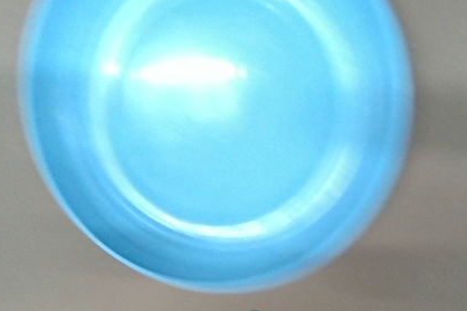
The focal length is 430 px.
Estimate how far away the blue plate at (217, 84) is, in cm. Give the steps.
True span ≈ 21.2 cm
Edge pixels: (22, 109), (411, 109)
Span in the image = 411 − 22 = 389 px
Depth = focal length × true span / span in the image = 430 × 21.2 / 389 = 23.4 cm
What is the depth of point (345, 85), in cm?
22.3
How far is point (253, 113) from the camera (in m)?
0.238
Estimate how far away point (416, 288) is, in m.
0.261
